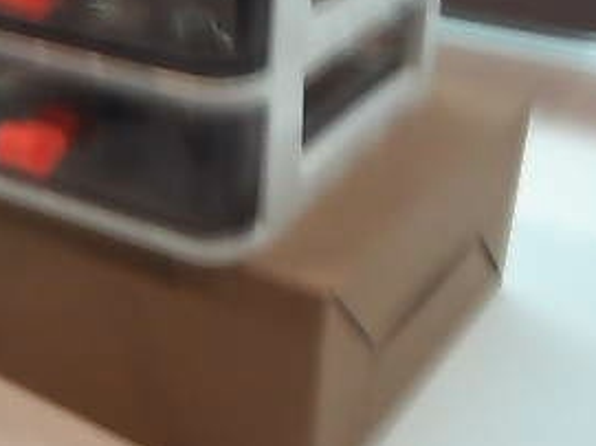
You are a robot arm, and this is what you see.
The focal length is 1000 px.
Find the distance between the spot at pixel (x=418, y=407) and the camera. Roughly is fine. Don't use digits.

thirty-seven centimetres

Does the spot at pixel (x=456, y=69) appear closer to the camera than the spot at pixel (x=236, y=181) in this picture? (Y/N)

N

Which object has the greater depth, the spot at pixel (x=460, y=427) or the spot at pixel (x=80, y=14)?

the spot at pixel (x=460, y=427)

